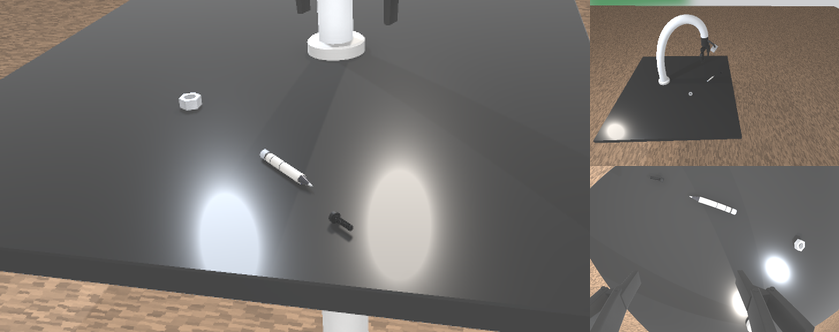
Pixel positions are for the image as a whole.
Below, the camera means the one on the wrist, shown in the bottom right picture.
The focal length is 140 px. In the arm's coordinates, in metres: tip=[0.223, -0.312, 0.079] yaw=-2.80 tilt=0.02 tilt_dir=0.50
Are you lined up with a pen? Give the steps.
Pen: at (715, 204)
Spot straight below the gripper: (693, 234)
Error right in the image ≈ 0.042 m
Error up in the image ≈ 0.061 m
Image right, in the arm's axes = (cos(yaw), sin(yaw)) = (cos(-2.80), sin(-2.80)) = (-0.942, -0.335)
Image up, in the arm's axes = (-sin(yaw), cos(yaw)) = (0.335, -0.942)
Move = error right * image right + error up * image up = 0.042 * (-0.942, -0.335) + 0.061 * (0.335, -0.942) = (-0.019, -0.072) m
Goal = tip + move = (0.223, -0.312) + (-0.019, -0.072) = (0.204, -0.384) m
Length of the move = sqrt((-0.019)^2 + (-0.072)^2) = 0.074 m
Lined up (within 0.02 m)? 0.074 >= 0.02, so no
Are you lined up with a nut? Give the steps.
Nut: at (800, 246)
Spot straight below the gripper: (693, 234)
Error right in the image ≈ 0.272 m
Error up in the image ≈ -0.017 m
Image right, in the arm's axes = (cos(yaw), sin(yaw)) = (cos(-2.80), sin(-2.80)) = (-0.942, -0.335)
Image up, in the arm's axes = (-sin(yaw), cos(yaw)) = (0.335, -0.942)
Move = error right * image right + error up * image up = 0.272 * (-0.942, -0.335) + (-0.017) * (0.335, -0.942) = (-0.262, -0.075) m
Goal = tip + move = (0.223, -0.312) + (-0.262, -0.075) = (-0.039, -0.387) m
Length of the move = sqrt((-0.262)^2 + (-0.075)^2) = 0.273 m
Lined up (within 0.02 m)? 0.273 >= 0.02, so no
